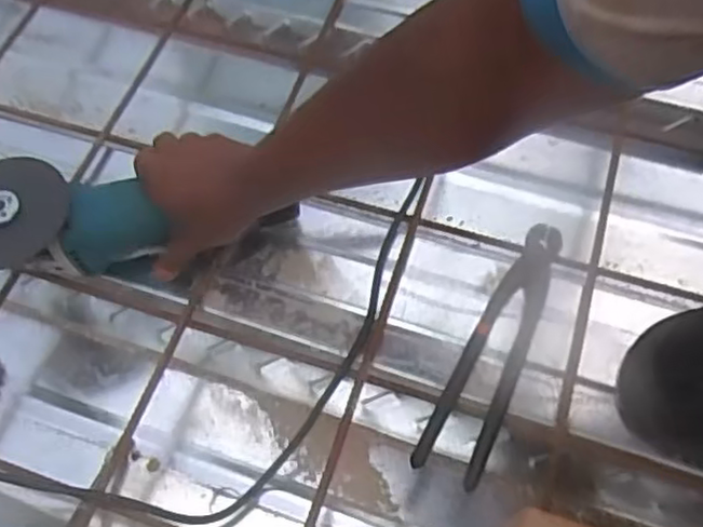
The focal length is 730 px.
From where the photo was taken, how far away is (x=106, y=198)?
1.864 feet

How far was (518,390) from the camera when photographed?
56.9cm

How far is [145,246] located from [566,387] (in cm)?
34.8

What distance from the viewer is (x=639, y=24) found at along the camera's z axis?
26.6 cm

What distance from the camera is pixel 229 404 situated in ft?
1.976

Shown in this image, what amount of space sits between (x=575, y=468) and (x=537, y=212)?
0.246m

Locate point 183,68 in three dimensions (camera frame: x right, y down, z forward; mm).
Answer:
(-182, -211, 783)

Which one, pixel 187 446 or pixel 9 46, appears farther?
pixel 9 46

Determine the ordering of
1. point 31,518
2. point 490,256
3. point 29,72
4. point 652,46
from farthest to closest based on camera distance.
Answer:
point 29,72, point 490,256, point 31,518, point 652,46

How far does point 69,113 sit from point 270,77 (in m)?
0.212

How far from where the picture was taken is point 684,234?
0.685m

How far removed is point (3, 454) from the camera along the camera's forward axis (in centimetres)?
58.0

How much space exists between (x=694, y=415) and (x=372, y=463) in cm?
24.2

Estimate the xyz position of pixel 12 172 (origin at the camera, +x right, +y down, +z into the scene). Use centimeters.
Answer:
(-26.1, -7.0, 55.4)

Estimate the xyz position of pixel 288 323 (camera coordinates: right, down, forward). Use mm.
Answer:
(-51, 49, 590)

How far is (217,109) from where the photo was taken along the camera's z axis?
2.471 feet

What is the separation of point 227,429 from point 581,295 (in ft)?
1.014

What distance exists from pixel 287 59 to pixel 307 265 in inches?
9.35

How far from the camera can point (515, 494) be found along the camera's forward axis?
570mm

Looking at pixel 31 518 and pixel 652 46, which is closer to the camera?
pixel 652 46

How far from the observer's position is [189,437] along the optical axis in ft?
1.925

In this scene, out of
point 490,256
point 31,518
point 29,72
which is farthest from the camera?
point 29,72

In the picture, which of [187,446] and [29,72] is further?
[29,72]
